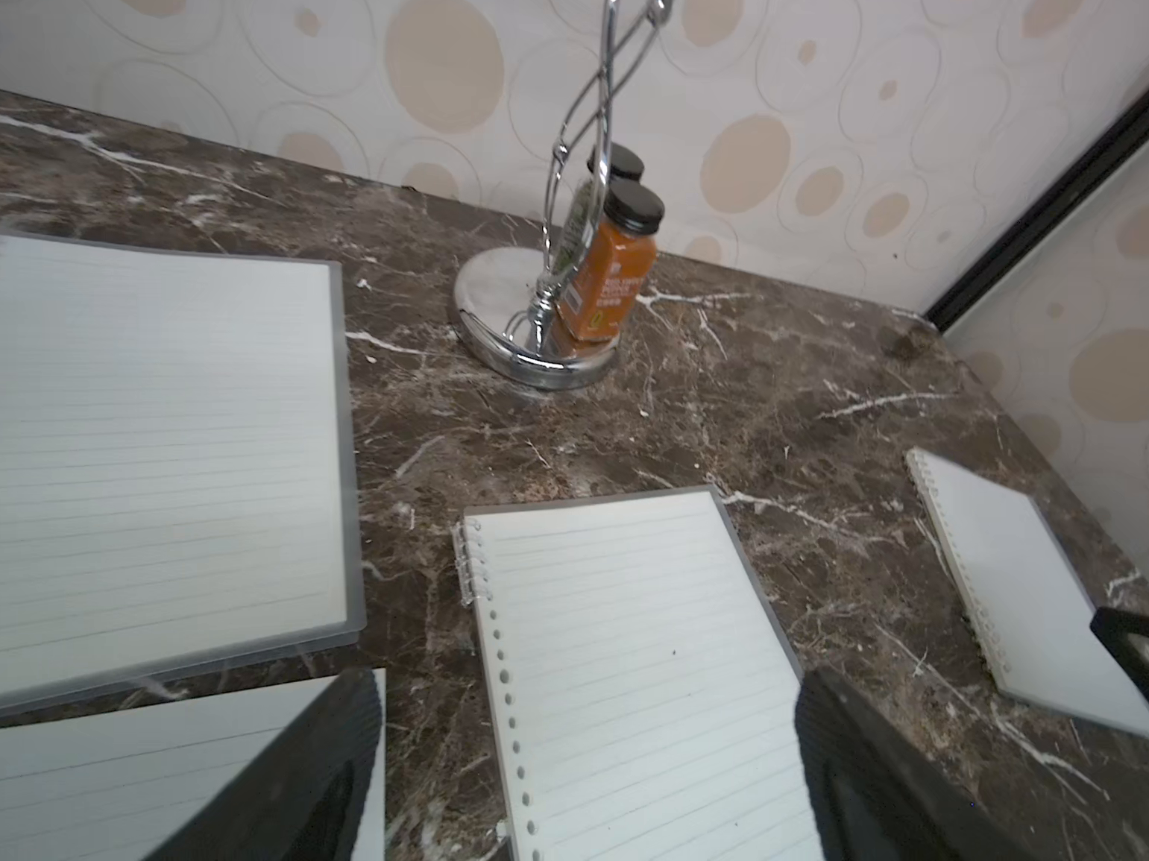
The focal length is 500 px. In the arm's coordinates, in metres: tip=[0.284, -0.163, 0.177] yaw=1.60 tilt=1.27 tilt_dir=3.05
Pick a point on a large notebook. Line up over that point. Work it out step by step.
Large notebook: pixel (643, 672)
Spot straight below the gripper: (443, 826)
Gap right in the image ~ 0.096 m
Gap up in the image ~ 0.067 m
Image right, in the arm's axes = (cos(yaw), sin(yaw)) = (cos(1.60), sin(1.60)) = (-0.029, 1.000)
Image up, in the arm's axes = (-sin(yaw), cos(yaw)) = (-1.000, -0.029)
Move = gap right * image right + gap up * image up = 0.096 * (-0.029, 1.000) + 0.067 * (-1.000, -0.029) = (-0.070, 0.094) m
Goal = tip + move = (0.284, -0.163) + (-0.070, 0.094) = (0.214, -0.069) m
Distance to move = sqrt((-0.070)**2 + 0.094**2) = 0.117 m
Already lined up (within 0.02 m)? 0.117 >= 0.02, so no
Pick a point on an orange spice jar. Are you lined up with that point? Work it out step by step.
Orange spice jar: pixel (598, 300)
Spot straight below the gripper: (443, 826)
Gap right in the image ~ 0.045 m
Gap up in the image ~ 0.280 m
Image right, in the arm's axes = (cos(yaw), sin(yaw)) = (cos(1.60), sin(1.60)) = (-0.029, 1.000)
Image up, in the arm's axes = (-sin(yaw), cos(yaw)) = (-1.000, -0.029)
Move = gap right * image right + gap up * image up = 0.045 * (-0.029, 1.000) + 0.280 * (-1.000, -0.029) = (-0.281, 0.037) m
Goal = tip + move = (0.284, -0.163) + (-0.281, 0.037) = (0.003, -0.126) m
Distance to move = sqrt((-0.281)**2 + 0.037**2) = 0.283 m
Lined up (within 0.02 m)? 0.283 >= 0.02, so no
